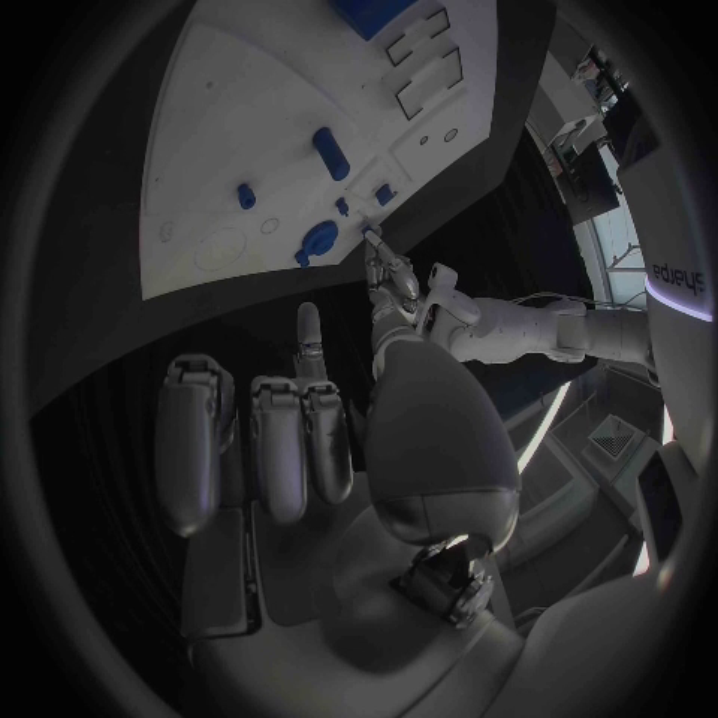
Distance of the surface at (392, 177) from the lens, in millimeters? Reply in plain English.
The depth of the surface at (392, 177) is 239 millimetres.

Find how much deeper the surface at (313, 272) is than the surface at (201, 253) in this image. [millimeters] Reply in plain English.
Behind the surface at (201, 253), at a greater camera distance, sits the surface at (313, 272), by 262 millimetres.

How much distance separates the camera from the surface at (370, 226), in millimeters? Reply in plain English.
The surface at (370, 226) is at a depth of 358 millimetres.

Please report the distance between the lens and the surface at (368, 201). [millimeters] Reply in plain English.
The distance from the camera to the surface at (368, 201) is 266 millimetres.

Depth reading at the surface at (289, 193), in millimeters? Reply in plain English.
The distance between the lens and the surface at (289, 193) is 169 millimetres.

